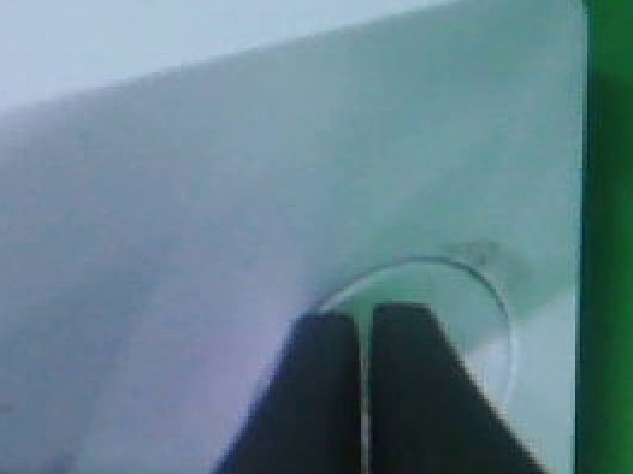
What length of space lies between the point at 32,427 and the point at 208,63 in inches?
1.41

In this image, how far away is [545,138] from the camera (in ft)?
0.432

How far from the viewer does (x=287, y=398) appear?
99 millimetres

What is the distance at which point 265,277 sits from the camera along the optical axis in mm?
118

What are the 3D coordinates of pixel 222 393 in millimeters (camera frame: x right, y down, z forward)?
(-9, 15, 120)

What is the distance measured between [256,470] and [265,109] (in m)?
0.037

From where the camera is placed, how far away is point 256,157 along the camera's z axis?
11.3 cm

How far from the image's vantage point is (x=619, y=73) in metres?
0.148

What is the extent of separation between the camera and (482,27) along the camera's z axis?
0.403ft

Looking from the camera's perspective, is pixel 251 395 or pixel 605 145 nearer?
pixel 251 395

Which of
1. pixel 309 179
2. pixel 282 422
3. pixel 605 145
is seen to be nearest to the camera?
pixel 282 422

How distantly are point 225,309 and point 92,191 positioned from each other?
19 mm

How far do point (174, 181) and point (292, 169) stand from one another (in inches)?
0.48

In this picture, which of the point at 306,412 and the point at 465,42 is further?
the point at 465,42

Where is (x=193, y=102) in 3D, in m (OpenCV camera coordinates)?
(-0.011, -0.012, 0.108)

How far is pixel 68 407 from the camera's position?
112mm

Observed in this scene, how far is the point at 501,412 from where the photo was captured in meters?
0.142

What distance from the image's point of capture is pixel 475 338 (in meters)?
0.135

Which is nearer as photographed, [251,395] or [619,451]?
[251,395]

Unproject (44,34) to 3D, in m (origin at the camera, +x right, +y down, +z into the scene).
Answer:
(-0.026, -0.019, 0.114)

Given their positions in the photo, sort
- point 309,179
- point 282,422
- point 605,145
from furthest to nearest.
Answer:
point 605,145 → point 309,179 → point 282,422

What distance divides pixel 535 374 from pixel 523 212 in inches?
0.82
